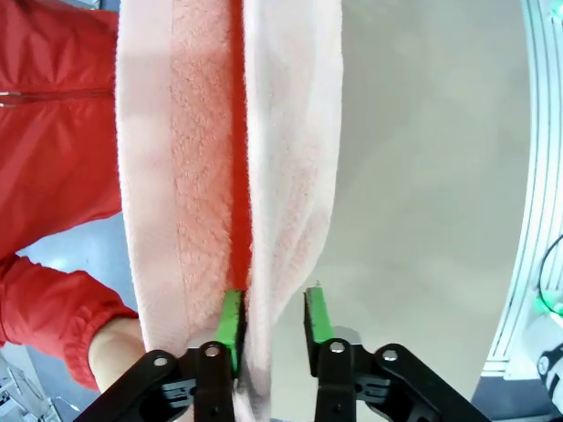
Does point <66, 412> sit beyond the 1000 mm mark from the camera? Yes
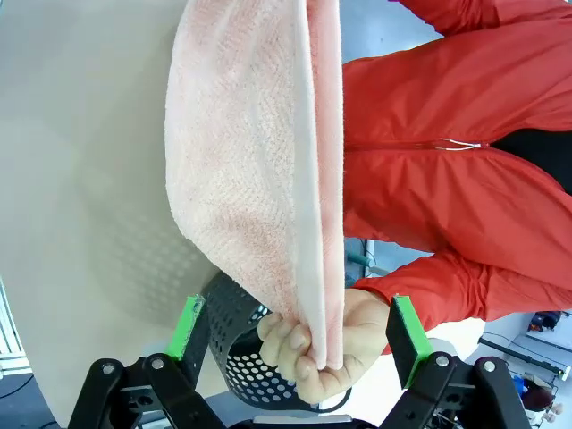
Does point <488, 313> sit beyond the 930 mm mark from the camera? No
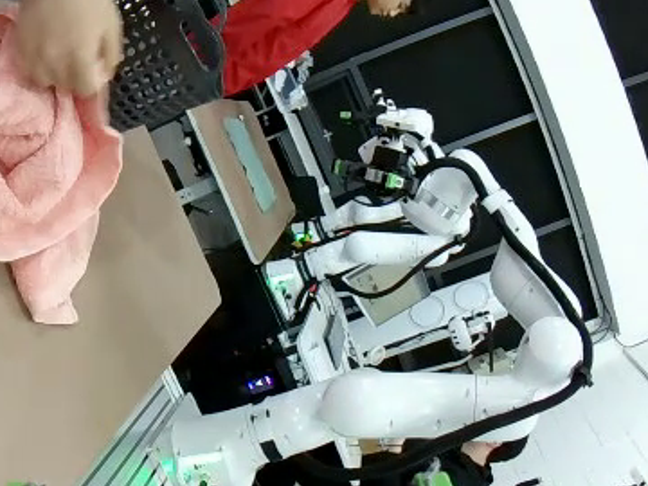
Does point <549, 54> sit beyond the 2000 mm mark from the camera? Yes
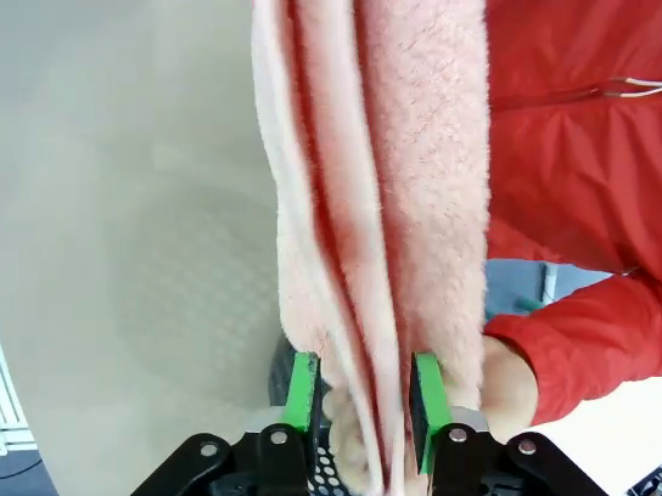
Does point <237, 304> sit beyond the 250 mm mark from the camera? Yes
